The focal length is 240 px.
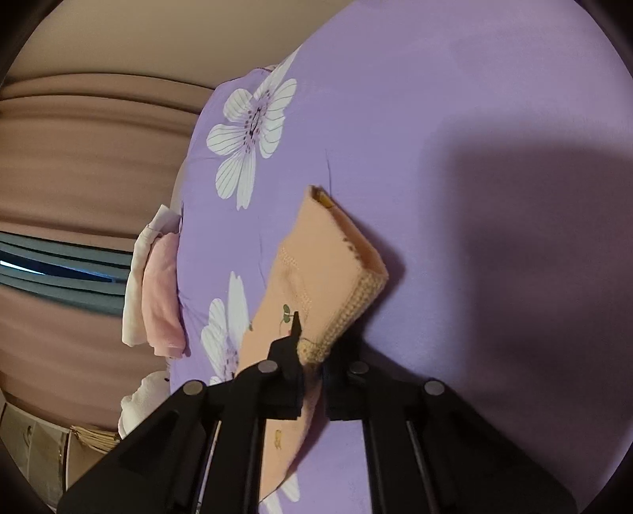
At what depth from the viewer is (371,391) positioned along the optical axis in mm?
63

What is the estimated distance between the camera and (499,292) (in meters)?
0.066

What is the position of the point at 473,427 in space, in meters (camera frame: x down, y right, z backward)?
(0.046, 0.043, -0.044)

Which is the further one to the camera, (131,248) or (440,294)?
(131,248)

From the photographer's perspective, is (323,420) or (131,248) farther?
(131,248)

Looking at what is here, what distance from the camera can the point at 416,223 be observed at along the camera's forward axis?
10.0 centimetres

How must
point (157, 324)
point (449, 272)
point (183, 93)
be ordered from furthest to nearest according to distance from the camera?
1. point (183, 93)
2. point (157, 324)
3. point (449, 272)

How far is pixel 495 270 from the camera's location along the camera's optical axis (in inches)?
2.69

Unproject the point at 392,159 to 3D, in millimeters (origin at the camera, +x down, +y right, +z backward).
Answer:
(-51, 39, -113)

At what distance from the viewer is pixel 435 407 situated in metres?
0.054

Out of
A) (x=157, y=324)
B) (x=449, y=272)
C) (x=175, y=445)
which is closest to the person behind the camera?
(x=175, y=445)

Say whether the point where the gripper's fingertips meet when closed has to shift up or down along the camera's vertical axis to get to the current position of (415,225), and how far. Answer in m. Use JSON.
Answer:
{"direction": "up", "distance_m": 0.051}

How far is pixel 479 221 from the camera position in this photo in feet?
0.246

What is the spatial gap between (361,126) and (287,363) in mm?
134

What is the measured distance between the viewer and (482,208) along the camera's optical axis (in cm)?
7.4

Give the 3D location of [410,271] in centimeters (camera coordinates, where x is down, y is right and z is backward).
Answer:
(0.5, 4.1, -10.0)

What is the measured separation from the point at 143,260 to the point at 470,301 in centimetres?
50.5

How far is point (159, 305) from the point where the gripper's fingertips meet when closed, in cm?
38.6

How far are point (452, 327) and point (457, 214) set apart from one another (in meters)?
0.044

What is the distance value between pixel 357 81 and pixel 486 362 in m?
0.178

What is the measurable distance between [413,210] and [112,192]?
132.3 cm

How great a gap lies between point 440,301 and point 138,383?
1754 millimetres

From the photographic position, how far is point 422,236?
0.316ft

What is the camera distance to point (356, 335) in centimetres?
11.8

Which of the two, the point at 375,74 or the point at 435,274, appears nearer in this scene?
the point at 435,274

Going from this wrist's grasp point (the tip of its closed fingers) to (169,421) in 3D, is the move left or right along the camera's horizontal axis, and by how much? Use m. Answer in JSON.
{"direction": "left", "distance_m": 0.043}

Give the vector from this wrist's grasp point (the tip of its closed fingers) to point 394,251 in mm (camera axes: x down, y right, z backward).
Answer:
(-40, 35, 21)
